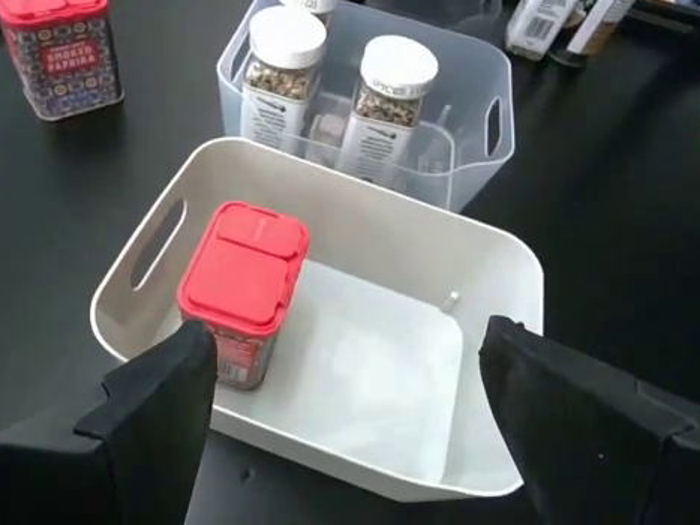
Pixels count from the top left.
To tow the red-lidded red spice box seen at column 236, row 287 toward the nearer side edge of the picture, do you pull it left?
Yes
To centre the red-lidded red spice box seen at column 236, row 287 by trimming the frame, which side should I trim, right or left?
Right
